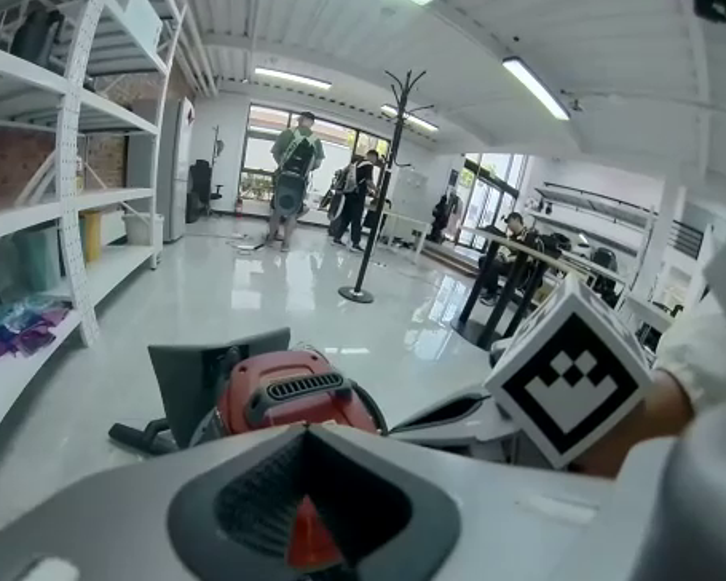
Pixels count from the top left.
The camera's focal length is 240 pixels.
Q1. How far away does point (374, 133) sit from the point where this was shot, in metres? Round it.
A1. 5.20 m

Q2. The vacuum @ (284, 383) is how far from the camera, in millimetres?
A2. 257 mm

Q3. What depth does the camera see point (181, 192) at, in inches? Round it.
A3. 82 in

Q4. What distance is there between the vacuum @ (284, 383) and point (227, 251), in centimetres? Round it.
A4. 244 cm

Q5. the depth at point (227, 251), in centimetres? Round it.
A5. 224 cm

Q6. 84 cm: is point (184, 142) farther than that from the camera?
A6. yep

